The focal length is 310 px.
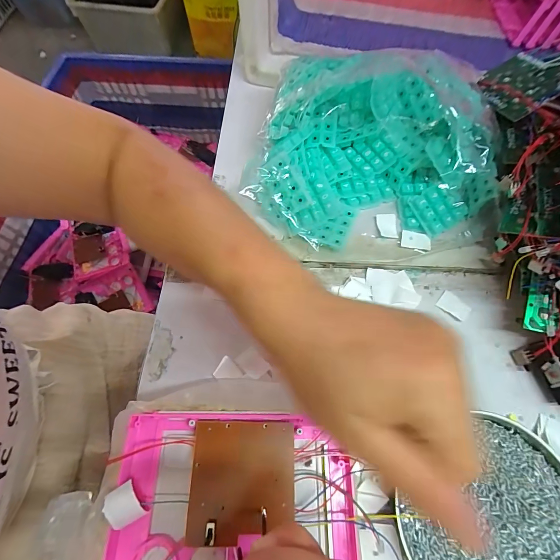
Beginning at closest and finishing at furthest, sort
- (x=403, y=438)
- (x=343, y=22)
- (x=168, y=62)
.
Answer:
(x=403, y=438) < (x=343, y=22) < (x=168, y=62)

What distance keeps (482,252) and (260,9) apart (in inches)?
16.60

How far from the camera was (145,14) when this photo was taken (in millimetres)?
1342

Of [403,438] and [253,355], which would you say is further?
[253,355]

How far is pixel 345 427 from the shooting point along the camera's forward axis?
5.18 inches

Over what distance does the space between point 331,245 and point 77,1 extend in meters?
1.929

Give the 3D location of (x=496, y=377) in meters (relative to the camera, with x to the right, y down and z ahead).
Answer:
(0.199, 0.090, 0.280)

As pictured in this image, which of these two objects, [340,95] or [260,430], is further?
[340,95]

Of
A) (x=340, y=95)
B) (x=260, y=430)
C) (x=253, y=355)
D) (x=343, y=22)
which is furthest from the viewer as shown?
(x=343, y=22)

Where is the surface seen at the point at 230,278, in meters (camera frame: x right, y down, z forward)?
(-0.029, -0.001, 0.180)

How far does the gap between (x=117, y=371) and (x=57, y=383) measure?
59mm

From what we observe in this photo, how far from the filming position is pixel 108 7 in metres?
1.400

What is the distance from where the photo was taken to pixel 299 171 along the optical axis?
315 mm

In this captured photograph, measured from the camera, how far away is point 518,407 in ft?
0.882

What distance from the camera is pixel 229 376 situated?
11.01 inches

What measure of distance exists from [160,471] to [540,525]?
0.277 meters

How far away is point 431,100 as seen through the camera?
1.022 feet

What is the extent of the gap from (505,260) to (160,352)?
33.8 centimetres

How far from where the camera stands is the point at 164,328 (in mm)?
300

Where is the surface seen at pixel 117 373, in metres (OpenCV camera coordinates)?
(-0.190, 0.109, 0.356)

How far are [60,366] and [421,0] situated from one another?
762 millimetres

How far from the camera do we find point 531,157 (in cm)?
27.8

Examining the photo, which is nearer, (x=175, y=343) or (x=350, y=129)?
(x=175, y=343)
